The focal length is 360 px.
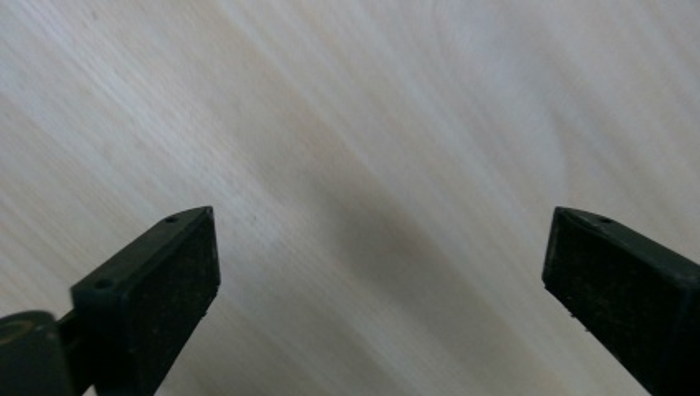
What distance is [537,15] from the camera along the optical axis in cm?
13.5

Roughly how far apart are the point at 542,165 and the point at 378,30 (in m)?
0.085

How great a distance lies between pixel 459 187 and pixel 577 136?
0.052m

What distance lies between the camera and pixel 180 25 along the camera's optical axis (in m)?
0.131

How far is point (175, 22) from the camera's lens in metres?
0.131

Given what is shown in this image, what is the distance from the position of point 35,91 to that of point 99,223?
0.054m

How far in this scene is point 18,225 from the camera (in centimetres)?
14.3

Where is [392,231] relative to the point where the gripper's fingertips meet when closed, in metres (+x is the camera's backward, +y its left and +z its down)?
(-0.037, -0.009, 0.005)

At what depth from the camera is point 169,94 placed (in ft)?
0.444

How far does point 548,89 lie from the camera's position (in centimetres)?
14.1

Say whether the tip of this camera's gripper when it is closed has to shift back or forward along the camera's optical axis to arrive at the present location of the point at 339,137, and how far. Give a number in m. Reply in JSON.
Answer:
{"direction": "forward", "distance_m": 0.029}

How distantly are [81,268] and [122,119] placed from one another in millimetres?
65

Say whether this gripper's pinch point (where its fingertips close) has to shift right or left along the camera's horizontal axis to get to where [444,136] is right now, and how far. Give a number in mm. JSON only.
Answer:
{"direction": "right", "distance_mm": 29}

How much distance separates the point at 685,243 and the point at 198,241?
0.197 meters

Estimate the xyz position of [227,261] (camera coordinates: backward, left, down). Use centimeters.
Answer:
(-14.9, 5.1, 2.6)

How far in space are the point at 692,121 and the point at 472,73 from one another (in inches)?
3.70

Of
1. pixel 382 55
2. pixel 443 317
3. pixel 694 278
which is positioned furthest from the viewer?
pixel 443 317

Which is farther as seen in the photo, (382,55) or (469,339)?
(469,339)

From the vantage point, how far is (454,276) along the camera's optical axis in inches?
6.08

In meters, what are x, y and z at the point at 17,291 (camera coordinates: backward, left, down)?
(-0.148, 0.138, 0.038)

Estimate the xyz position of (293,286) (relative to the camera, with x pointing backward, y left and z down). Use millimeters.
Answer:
(-152, 24, 37)

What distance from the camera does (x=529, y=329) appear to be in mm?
161

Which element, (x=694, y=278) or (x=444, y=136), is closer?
(x=694, y=278)

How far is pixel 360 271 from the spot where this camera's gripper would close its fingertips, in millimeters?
46

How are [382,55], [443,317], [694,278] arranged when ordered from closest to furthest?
[694,278], [382,55], [443,317]

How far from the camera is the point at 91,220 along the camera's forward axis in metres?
0.144

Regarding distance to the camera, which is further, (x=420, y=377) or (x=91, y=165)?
(x=420, y=377)
